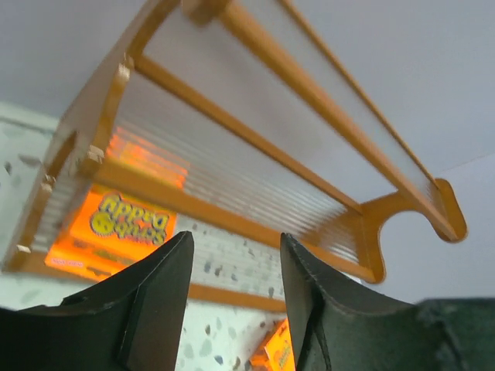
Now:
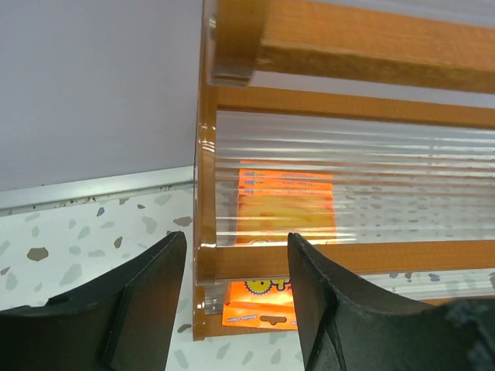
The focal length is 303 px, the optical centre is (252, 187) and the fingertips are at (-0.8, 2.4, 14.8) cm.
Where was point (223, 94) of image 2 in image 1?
[143, 59]
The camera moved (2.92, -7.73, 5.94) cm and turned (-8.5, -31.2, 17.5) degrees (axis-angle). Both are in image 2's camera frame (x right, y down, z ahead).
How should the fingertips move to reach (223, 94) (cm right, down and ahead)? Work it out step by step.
In image 1: (143, 59)
Lens distortion: small
Without the rotation = (143, 59) rotated by (8.5, 31.2, -17.5) degrees = (269, 29)
Parallax in y = 29 - 94 = -65 px
Pixels from centre = 29 - 187 = -158 px
Depth = (focal length * move down - pixels from centre * move ahead) / parallax = (303 * (-7.73) - (-158) * 5.94) / (-65) = (-2342.19 - (-938.52)) / (-65) = -1403.67 / (-65) = 21.6 cm
Right of the camera = (x - centre x) * depth / focal length = (223 - 252) * 21.6 / 303 = -2.1 cm
Down from the camera = (y - centre y) * depth / focal length = (94 - 187) * 21.6 / 303 = -6.6 cm
From the fingertips = (right, down, depth) - fingertips = (-2.1, -6.6, 21.6) - (-0.8, 2.4, 14.8) = (-1.3, -9.0, 6.8) cm
Between the fingers? no
